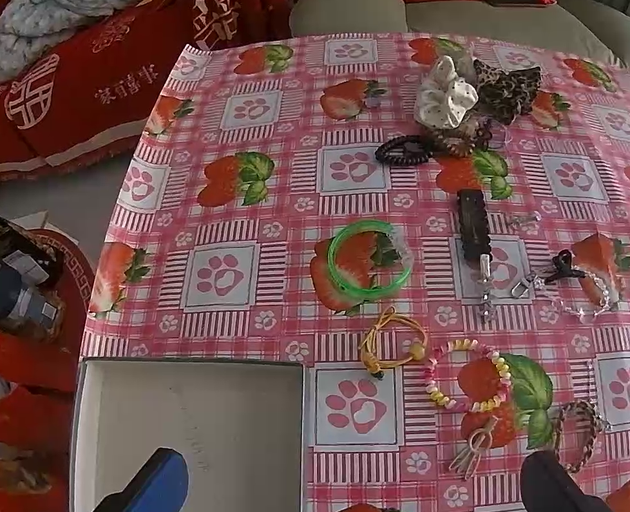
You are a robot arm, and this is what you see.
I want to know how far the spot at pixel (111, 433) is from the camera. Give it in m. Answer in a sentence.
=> From where the picture was taken, the spot at pixel (111, 433) is about 0.308 meters away.
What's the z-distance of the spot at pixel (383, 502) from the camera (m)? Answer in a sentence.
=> The spot at pixel (383, 502) is at a depth of 0.258 meters.
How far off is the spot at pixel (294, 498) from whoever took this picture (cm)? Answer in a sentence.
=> Looking through the camera, the spot at pixel (294, 498) is about 26.5 centimeters away.
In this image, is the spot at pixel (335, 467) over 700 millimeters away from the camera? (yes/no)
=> no
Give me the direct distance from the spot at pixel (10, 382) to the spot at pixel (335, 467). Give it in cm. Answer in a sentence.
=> Measured in 3D, the distance from the spot at pixel (10, 382) to the spot at pixel (335, 467) is 42.8 centimeters.
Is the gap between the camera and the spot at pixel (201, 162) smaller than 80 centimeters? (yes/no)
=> yes
